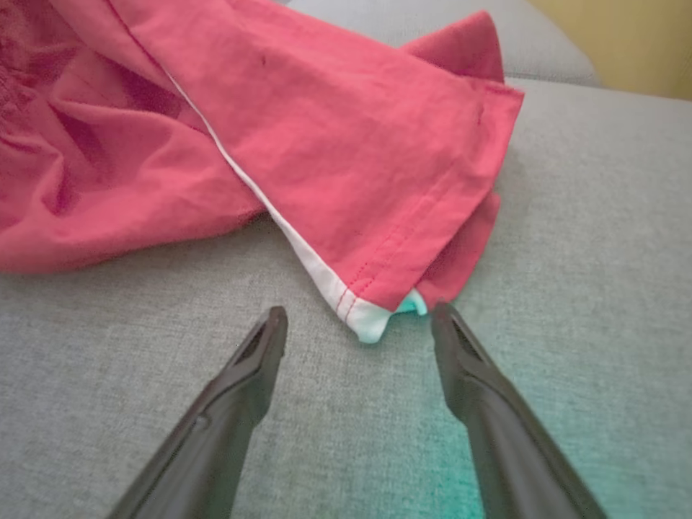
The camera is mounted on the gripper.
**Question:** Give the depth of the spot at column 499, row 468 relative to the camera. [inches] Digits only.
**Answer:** 2.4

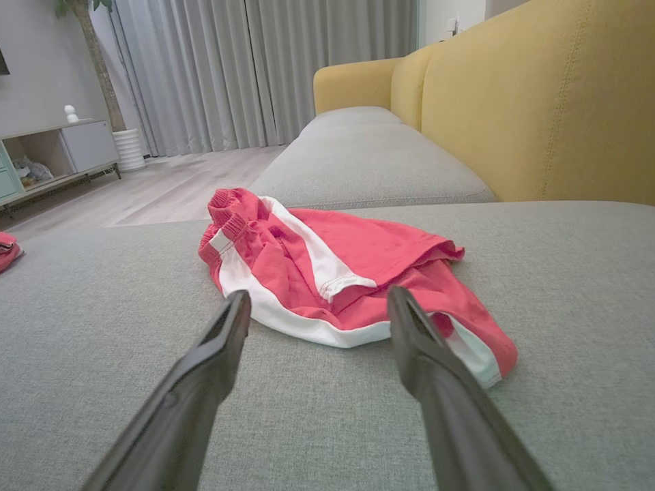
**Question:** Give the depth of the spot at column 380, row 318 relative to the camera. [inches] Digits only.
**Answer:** 8.7

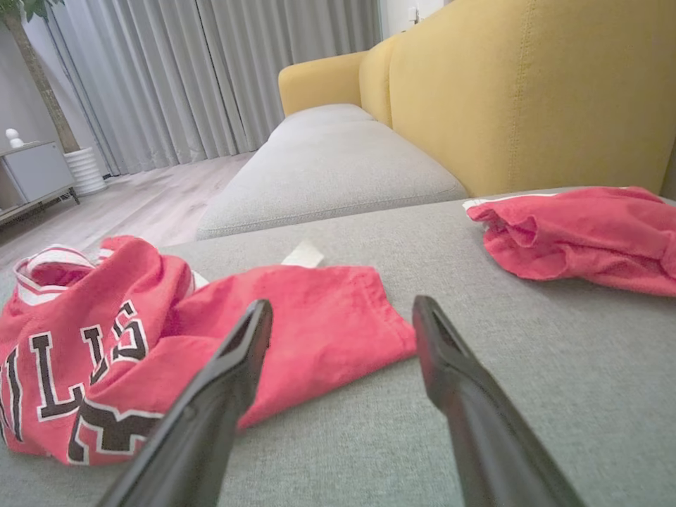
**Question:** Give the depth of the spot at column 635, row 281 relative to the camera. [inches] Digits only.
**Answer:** 9.2

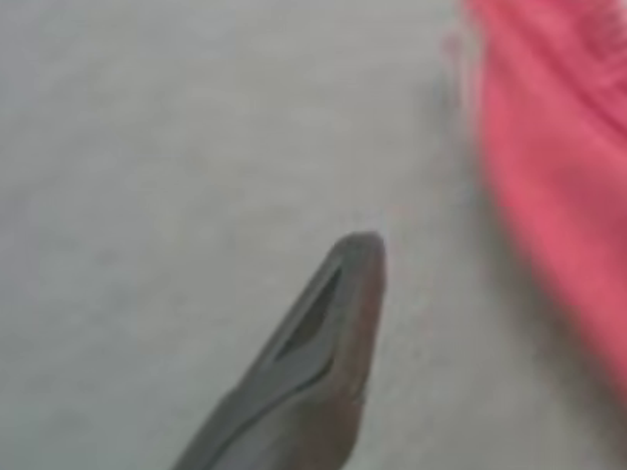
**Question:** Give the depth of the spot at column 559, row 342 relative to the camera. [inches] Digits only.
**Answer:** 6.2

